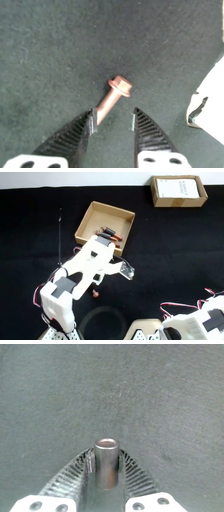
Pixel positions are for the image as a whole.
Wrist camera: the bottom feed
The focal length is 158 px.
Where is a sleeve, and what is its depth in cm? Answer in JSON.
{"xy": [107, 466], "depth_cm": 12.0}
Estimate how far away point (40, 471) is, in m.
0.160
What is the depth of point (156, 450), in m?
0.159
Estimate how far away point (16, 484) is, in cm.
15.9
